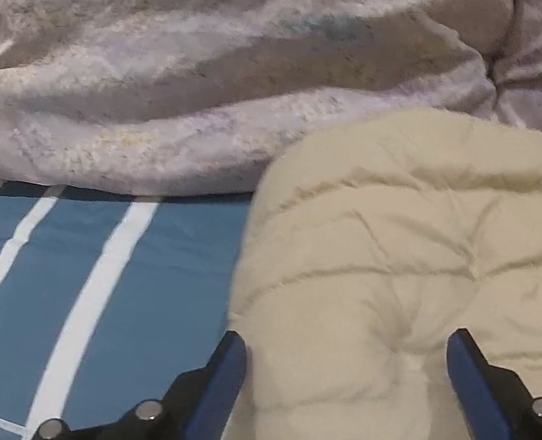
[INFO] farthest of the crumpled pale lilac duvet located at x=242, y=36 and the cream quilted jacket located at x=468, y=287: crumpled pale lilac duvet
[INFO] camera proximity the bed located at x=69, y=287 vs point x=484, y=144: point x=484, y=144
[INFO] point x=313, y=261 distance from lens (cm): 14.3
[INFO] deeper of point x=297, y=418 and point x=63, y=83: point x=63, y=83
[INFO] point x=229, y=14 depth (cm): 24.0
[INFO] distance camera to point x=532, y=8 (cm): 20.8
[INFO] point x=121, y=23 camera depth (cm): 26.4
